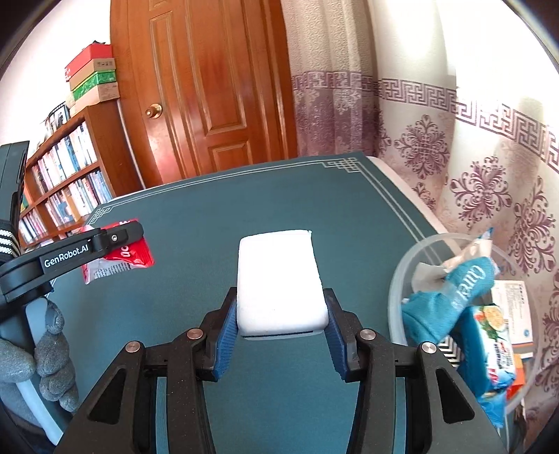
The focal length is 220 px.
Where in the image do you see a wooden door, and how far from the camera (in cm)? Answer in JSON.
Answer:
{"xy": [210, 87], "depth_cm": 71.8}

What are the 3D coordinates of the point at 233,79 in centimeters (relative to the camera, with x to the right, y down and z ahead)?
(-19.6, -65.8, 71.0)

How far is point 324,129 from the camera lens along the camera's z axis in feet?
1.602

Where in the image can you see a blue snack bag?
[493,346]

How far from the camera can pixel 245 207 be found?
1.163 feet

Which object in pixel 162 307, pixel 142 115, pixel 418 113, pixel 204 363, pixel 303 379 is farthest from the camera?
pixel 142 115

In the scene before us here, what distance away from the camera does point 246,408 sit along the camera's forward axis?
0.137 meters

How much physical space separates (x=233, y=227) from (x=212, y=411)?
0.823 feet

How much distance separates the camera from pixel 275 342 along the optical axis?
184 mm

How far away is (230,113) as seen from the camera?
80.5cm

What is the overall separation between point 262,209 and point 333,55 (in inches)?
15.89

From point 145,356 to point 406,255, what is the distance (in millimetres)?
231

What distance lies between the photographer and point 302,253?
120 millimetres

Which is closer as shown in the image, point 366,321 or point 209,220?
point 366,321

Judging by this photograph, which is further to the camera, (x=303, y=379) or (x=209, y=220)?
(x=209, y=220)

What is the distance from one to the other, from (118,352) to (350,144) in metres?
0.601

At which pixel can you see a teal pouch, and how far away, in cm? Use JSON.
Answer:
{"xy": [451, 297], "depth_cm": 12.8}

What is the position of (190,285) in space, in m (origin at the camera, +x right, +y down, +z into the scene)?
(-0.111, 0.060, 0.246)

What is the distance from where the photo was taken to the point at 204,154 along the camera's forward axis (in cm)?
90.2

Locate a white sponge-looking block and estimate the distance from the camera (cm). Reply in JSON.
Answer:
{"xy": [280, 283], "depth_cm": 10.9}

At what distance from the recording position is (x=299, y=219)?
1.035ft
